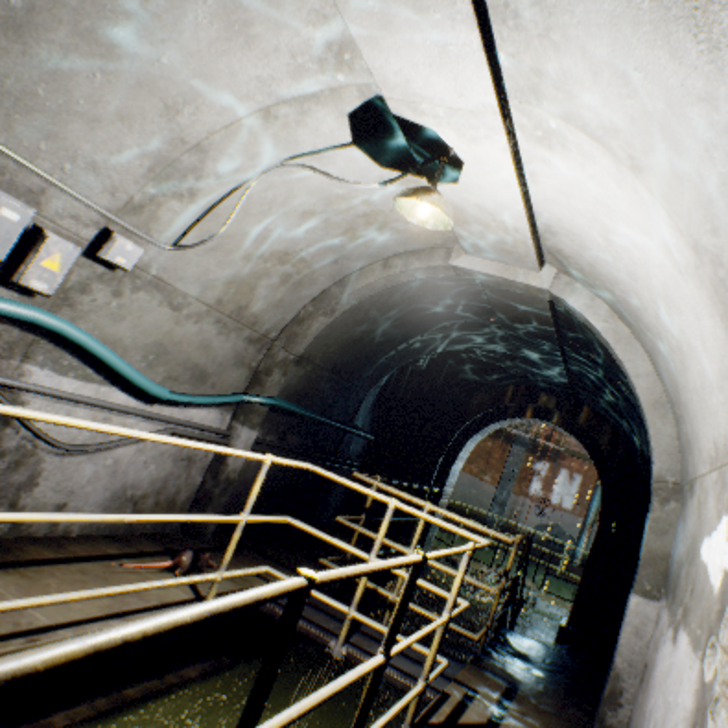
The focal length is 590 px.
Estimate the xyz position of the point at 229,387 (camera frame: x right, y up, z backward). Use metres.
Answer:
(-1.38, -0.25, -6.42)

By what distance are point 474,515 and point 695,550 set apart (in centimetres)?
2313

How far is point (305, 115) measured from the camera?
425cm

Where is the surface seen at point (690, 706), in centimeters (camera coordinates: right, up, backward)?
(154, -161, -265)

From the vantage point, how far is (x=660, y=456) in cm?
488

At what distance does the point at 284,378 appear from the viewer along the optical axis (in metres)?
6.79

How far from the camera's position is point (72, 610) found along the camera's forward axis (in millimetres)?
3972

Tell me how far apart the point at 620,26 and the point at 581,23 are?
0.82 feet

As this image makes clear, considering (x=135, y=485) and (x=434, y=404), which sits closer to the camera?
(x=135, y=485)

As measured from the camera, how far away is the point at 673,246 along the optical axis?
308cm

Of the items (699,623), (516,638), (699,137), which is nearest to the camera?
(699,137)

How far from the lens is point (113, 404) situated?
509cm

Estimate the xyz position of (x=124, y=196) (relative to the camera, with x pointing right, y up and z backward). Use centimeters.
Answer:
(-167, 119, -436)

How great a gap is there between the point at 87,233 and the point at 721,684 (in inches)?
178

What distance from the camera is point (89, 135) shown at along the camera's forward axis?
12.8 feet

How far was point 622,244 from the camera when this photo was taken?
3908mm

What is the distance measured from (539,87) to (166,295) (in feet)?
11.3

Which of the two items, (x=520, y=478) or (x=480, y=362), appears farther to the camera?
(x=520, y=478)

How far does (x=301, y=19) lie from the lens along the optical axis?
344cm

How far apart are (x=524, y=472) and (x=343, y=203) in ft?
75.4

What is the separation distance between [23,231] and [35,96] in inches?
31.8

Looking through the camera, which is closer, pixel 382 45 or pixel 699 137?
pixel 699 137

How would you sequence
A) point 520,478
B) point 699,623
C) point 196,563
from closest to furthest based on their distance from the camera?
point 699,623 → point 196,563 → point 520,478
